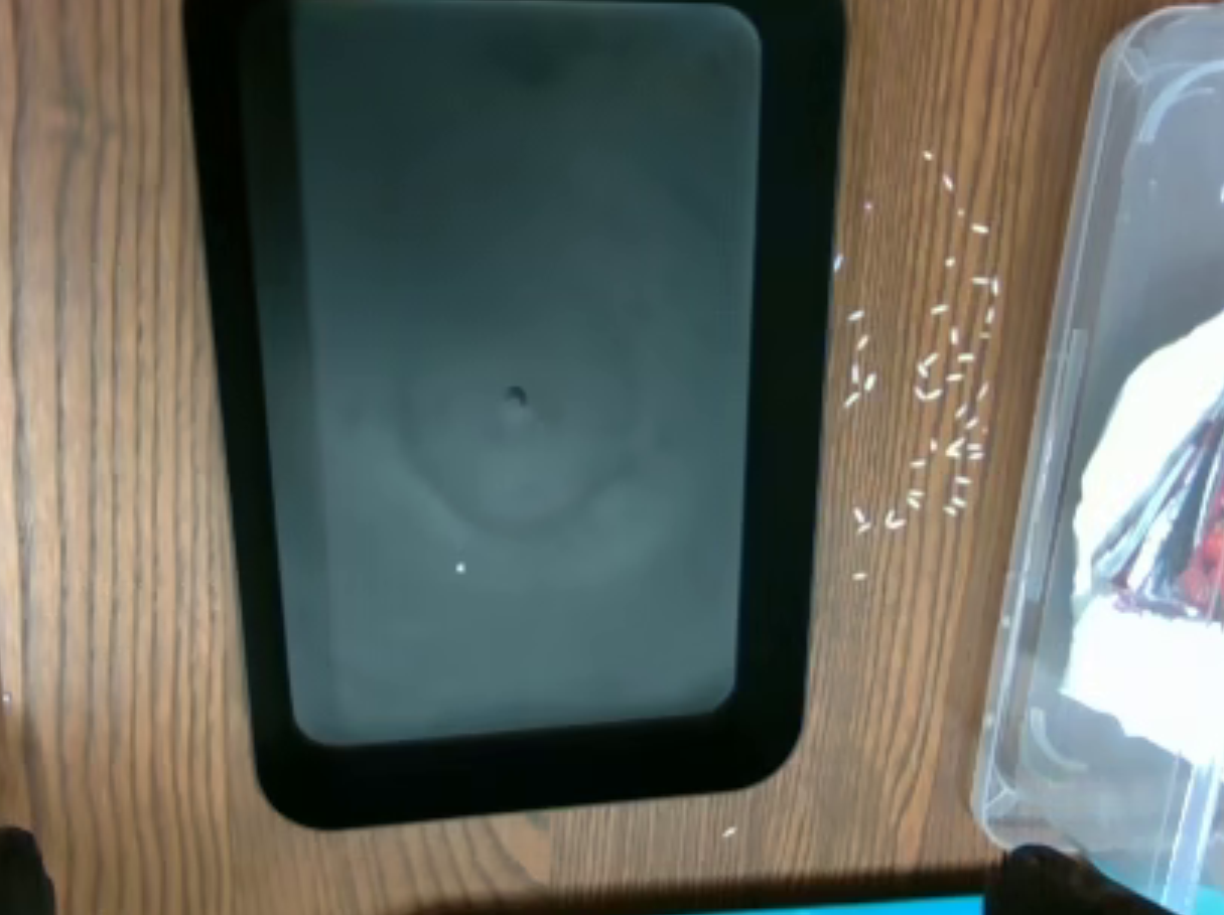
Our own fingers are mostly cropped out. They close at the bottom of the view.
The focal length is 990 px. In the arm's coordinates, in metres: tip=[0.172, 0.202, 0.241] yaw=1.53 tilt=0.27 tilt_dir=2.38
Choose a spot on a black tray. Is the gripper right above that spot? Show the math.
Black tray: pixel (515, 176)
Going straight down, the gripper lands at: (389, 452)
Gap right in the image ≈ 0.042 m
Gap up in the image ≈ 0.090 m
Image right, in the arm's axes = (cos(yaw), sin(yaw)) = (cos(1.53), sin(1.53)) = (0.041, 0.999)
Image up, in the arm's axes = (-sin(yaw), cos(yaw)) = (-0.999, 0.041)
Move = gap right × image right + gap up × image up = 0.042 × (0.041, 0.999) + 0.090 × (-0.999, 0.041) = (-0.088, 0.046) m
New position = tip + move = (0.172, 0.202) + (-0.088, 0.046) = (0.084, 0.248) m
Length of the move = √((-0.088)² + 0.046²) = 0.099 m
Lined up (within 0.02 m)? 0.099 ≥ 0.02, so no
